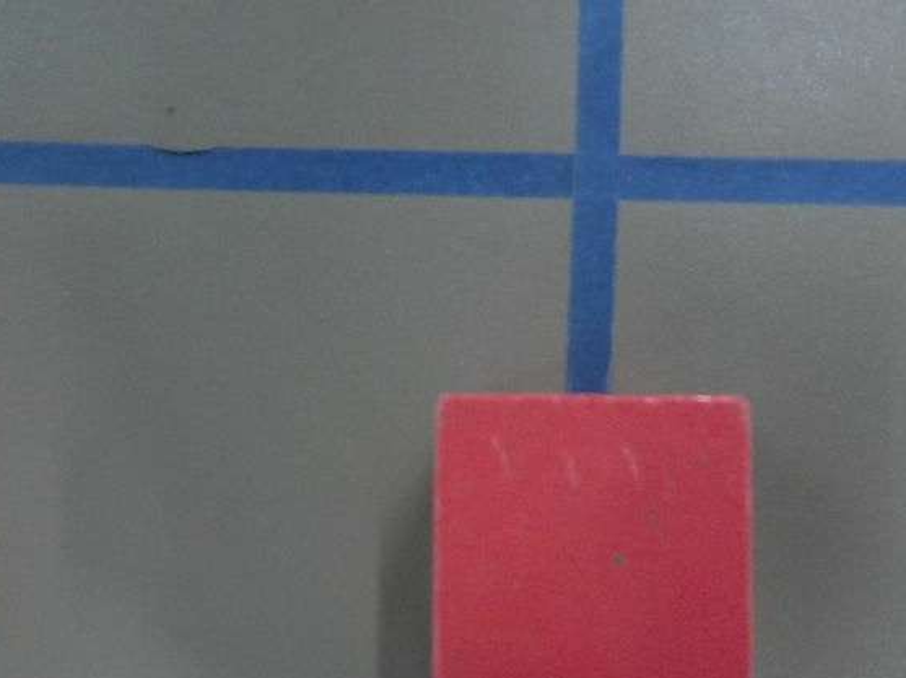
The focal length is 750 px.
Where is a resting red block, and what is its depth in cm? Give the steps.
Pixel: (594, 512)
Edges: (436, 556), (748, 560)
Size in the image = sqrt((748 - 436)^2 + (560 - 556)^2) = 312 px
True size: about 4.9 cm
Distance = focal length * true size / size in the image = 750 * 4.9 / 312 = 11.8 cm
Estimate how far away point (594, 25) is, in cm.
16.8
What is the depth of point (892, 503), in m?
0.163
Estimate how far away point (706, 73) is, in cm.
16.7
